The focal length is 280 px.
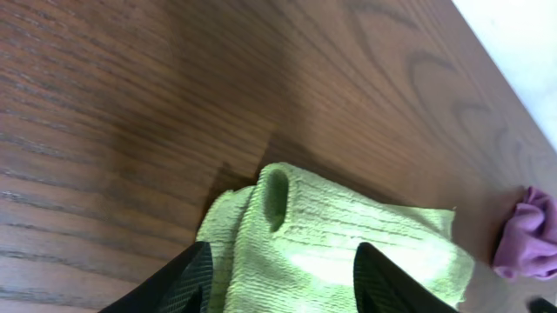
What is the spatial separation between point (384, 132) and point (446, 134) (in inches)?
4.54

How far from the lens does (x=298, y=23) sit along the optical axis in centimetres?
19.0

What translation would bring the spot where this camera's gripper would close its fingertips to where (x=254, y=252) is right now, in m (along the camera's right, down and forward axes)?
(-0.014, 0.023, 0.072)

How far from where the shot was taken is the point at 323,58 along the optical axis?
0.670 ft

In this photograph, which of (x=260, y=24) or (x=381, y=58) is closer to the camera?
(x=260, y=24)

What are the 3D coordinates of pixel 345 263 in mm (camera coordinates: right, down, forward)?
(48, 78, 205)

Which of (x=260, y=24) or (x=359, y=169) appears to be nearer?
(x=260, y=24)

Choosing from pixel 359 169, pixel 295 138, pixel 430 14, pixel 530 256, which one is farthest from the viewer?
pixel 530 256

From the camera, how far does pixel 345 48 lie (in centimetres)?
21.6

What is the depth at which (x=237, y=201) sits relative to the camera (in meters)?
0.166

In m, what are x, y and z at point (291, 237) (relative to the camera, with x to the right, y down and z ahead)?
(0.007, 0.051, 0.177)

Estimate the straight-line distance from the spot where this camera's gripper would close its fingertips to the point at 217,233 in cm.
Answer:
7.6

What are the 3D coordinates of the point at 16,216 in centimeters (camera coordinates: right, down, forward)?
(-10.8, 2.4, 11.4)

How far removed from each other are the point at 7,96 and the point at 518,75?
55.4 centimetres

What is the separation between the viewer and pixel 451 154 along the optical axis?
326 millimetres

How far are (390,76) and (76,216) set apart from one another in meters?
0.248

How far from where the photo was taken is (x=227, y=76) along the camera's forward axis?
0.163 meters

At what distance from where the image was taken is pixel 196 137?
15.5 centimetres

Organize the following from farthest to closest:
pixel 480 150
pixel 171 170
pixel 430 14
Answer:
pixel 480 150, pixel 430 14, pixel 171 170

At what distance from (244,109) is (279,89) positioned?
2.9 cm

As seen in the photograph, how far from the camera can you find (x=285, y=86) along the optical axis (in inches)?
7.34

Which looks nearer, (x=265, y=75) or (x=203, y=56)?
(x=203, y=56)

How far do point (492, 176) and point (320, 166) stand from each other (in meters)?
0.339

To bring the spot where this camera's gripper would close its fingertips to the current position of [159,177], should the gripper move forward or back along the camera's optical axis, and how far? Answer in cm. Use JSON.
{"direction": "forward", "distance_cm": 5.0}

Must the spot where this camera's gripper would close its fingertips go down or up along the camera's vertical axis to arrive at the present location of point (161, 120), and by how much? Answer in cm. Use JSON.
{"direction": "up", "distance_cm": 5.2}

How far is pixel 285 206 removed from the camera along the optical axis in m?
0.182

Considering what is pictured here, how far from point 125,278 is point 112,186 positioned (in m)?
0.047
